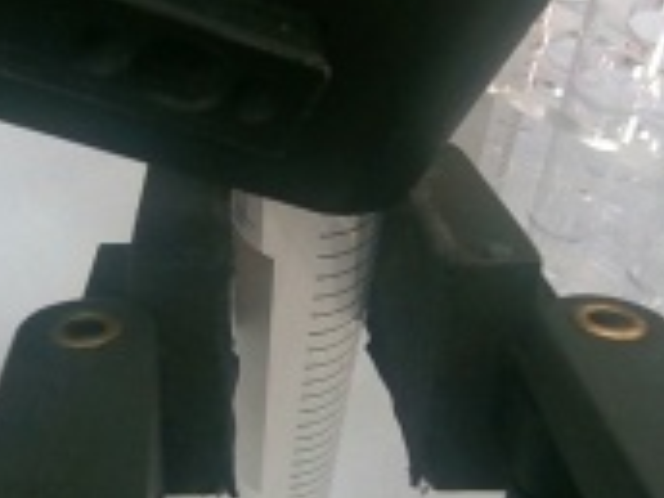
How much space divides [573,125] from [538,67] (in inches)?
0.53

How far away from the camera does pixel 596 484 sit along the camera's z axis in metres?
0.073

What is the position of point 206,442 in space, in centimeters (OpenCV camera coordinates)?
(-1.4, 2.1, 9.2)

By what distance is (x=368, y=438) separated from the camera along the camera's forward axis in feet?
0.642

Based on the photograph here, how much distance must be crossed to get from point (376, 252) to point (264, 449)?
39mm

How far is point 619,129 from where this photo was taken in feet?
0.531

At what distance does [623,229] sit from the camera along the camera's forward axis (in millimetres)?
173

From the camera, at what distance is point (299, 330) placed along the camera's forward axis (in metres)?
0.108

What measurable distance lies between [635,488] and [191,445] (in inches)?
1.79

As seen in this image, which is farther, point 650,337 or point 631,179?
point 631,179

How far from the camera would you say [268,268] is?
101 mm

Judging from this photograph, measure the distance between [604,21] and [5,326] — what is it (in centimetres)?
15.5

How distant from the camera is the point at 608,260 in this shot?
0.596ft

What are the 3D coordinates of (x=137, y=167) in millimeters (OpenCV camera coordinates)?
(-59, -24, 246)

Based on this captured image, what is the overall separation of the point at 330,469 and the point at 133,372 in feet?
0.226

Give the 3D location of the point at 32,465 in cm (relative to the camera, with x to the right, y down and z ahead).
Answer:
(-2.3, 1.7, 6.4)

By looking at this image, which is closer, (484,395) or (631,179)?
(484,395)

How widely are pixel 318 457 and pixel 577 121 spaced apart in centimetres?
8.1

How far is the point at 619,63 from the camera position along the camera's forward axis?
0.527 feet

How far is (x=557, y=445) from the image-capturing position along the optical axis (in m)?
0.081
